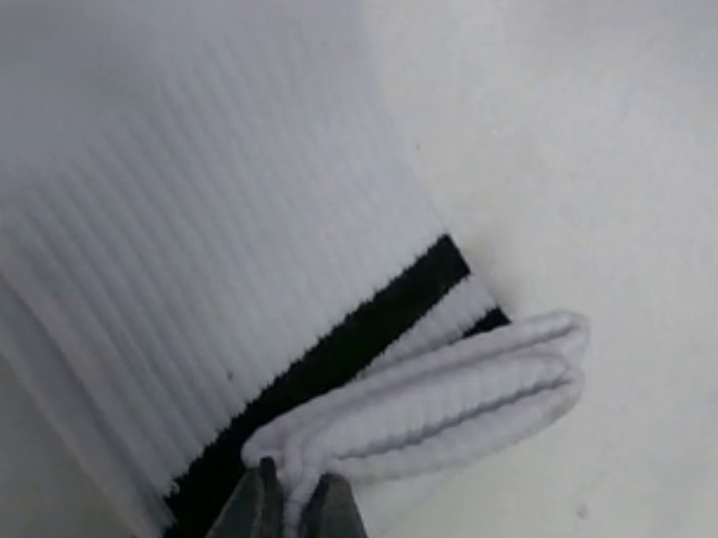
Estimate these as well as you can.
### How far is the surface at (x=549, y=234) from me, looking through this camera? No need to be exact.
196 mm.

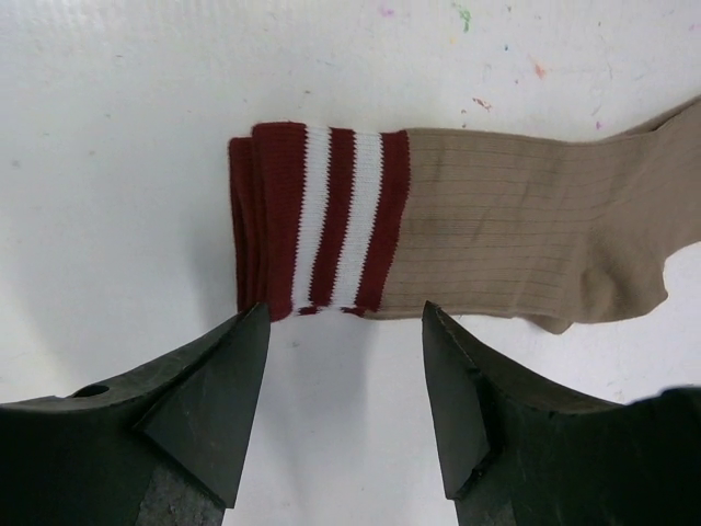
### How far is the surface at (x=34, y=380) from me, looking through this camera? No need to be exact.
159 mm.

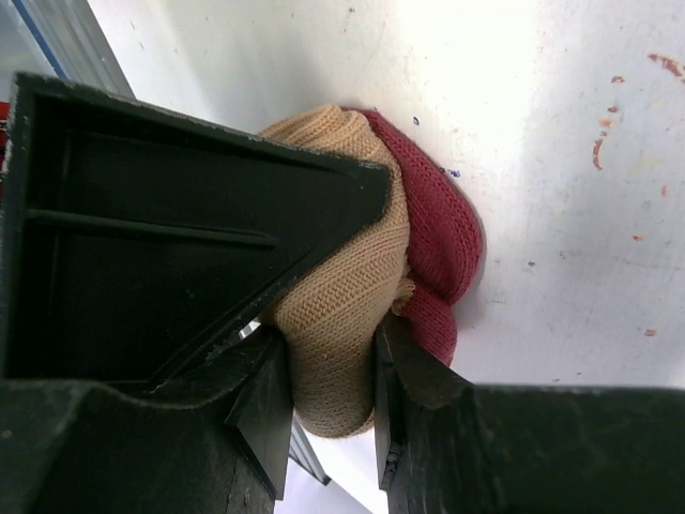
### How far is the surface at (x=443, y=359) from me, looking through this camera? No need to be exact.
142 mm.

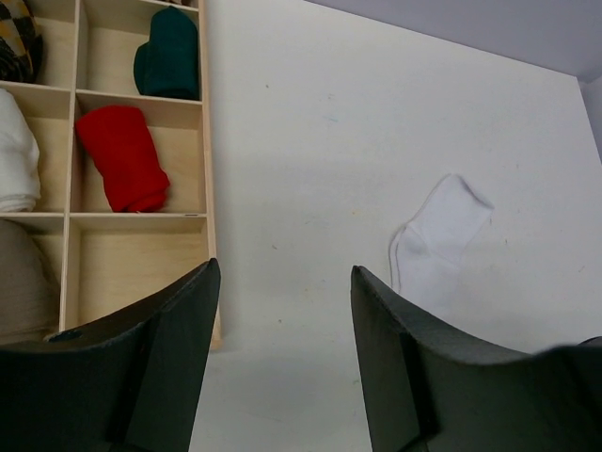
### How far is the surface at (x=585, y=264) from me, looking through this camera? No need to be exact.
551 mm.

